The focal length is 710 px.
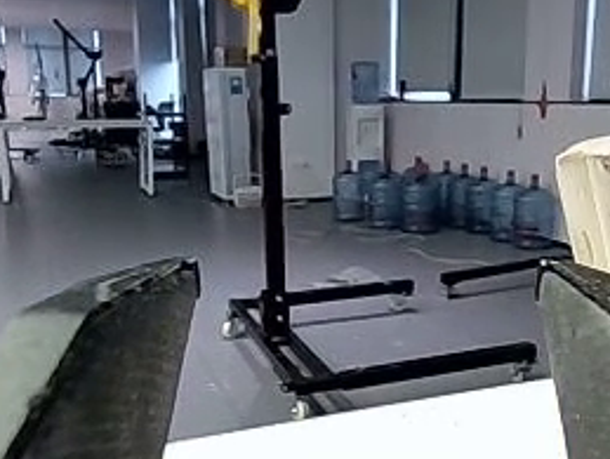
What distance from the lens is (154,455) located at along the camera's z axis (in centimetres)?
8.8

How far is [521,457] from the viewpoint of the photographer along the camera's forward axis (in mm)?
469

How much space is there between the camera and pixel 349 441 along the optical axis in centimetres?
50.3

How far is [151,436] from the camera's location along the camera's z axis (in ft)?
0.285

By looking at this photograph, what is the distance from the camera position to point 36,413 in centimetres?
6.4

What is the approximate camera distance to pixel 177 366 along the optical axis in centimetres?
9.9

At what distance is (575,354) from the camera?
0.084m

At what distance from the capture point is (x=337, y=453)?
0.486 m
